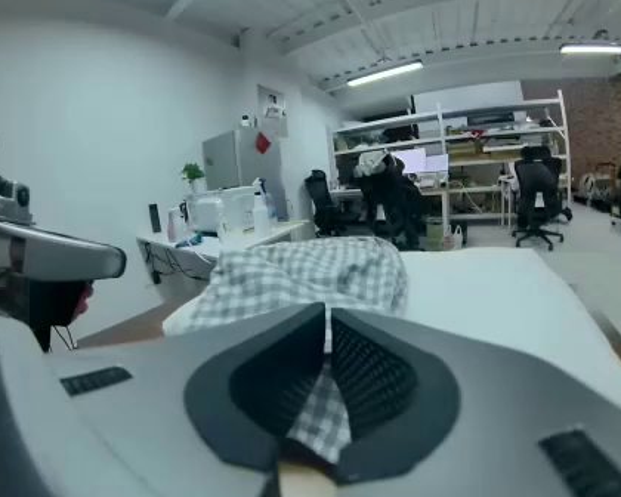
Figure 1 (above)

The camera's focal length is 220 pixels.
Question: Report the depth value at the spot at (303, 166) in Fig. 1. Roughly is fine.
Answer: 2.8 meters

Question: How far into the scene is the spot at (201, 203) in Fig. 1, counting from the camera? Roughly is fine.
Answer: 1.2 meters

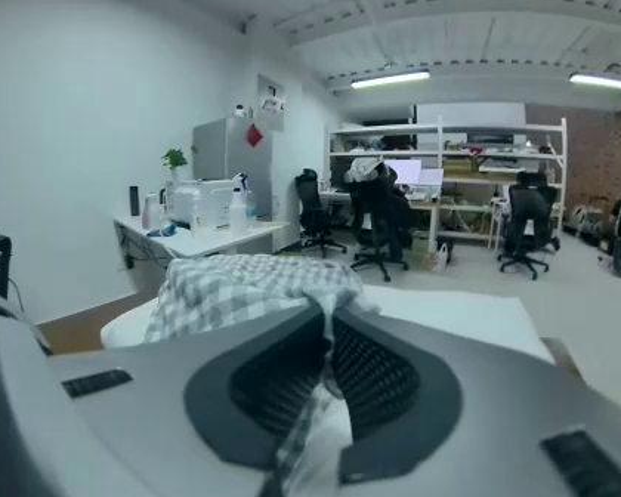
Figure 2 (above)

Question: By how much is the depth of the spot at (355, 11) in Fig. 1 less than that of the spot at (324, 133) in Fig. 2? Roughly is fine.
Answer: 2.2 meters

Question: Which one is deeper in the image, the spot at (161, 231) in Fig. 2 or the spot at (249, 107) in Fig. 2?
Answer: The spot at (249, 107) in Fig. 2

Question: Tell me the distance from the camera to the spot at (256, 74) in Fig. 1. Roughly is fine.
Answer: 1.9 meters

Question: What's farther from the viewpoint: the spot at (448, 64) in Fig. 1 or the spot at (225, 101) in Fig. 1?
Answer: The spot at (448, 64) in Fig. 1

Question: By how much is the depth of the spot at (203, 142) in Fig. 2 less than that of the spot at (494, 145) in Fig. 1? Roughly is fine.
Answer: 0.7 meters

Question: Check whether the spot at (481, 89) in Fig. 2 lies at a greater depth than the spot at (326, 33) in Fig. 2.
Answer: Yes

